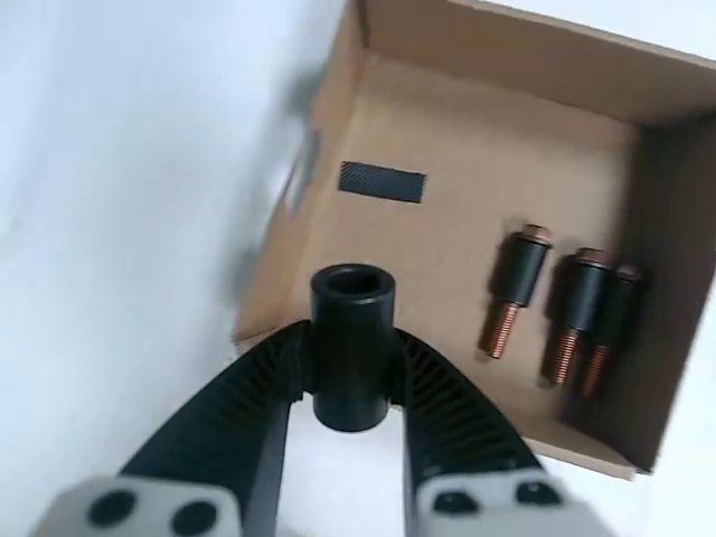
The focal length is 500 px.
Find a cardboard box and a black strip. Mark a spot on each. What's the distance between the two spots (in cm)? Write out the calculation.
Cardboard box: pixel (573, 129), depth: about 27.7 cm
Black strip: pixel (366, 179), depth: about 28.4 cm
Gap in the image plane: about 11.6 cm
Depth gap = 28.4 - 27.7 = 0.7 cm
Total distance = sqrt(gap in the image plane^2 + depth gap^2) = sqrt(11.6^2 + 0.7^2) = 11.6 cm
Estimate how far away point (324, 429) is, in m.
0.281
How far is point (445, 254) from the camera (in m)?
0.279
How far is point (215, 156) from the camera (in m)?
0.295
